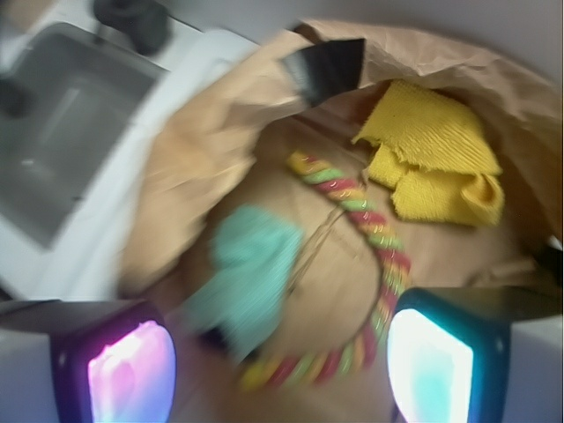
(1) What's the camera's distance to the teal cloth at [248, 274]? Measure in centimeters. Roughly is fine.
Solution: 17
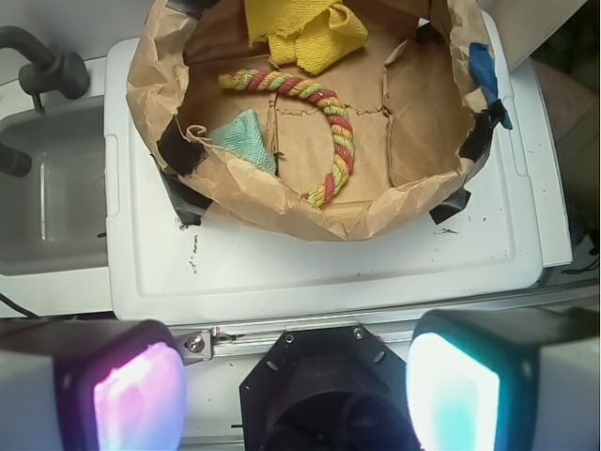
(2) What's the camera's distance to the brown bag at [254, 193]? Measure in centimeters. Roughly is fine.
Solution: 17
